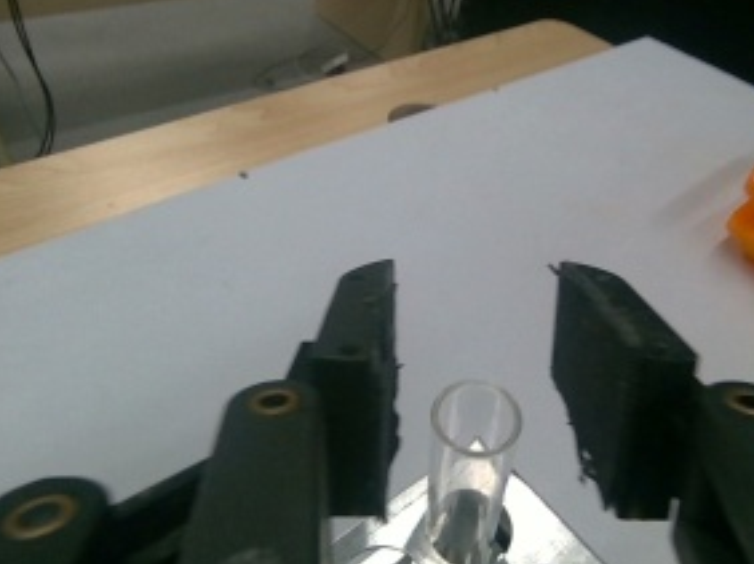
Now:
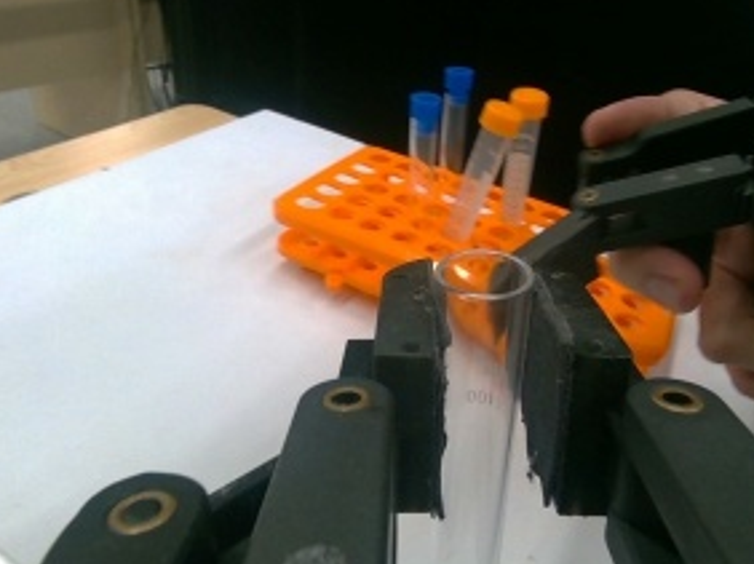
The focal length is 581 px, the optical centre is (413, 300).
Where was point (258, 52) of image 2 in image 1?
out of view
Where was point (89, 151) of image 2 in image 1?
[462, 63]
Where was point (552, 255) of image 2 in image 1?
moved
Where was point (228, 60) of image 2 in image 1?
out of view
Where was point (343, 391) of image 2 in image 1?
on the gripper
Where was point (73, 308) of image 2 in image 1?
[505, 257]
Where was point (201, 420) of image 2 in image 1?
hidden
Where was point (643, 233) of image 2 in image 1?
out of view
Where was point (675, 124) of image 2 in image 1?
out of view
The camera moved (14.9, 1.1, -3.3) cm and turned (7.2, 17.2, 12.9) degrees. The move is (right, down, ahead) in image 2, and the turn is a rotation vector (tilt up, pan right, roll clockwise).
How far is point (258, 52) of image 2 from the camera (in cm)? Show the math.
Match in image 1: out of view, so can't triangulate
Estimated depth ≈ 136.6 cm
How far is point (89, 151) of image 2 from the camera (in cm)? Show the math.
Match in image 1: (462, 63)
Lens distortion: small
Without the rotation = (462, 63) rotated by (-7.2, -17.2, -12.9) degrees = (242, 153)
Parallax in x = 242 - 89 = 153 px
Pixels from centre = 242 - 413 = -171 px
Depth = (focal length · move right - pixels from centre · move ahead) / parallax = (581 · 14.9 - (-171) · (-3.3)) / 153 = (8656.9 - 564.3) / 153 = 8092.6 / 153 = 52.9 cm
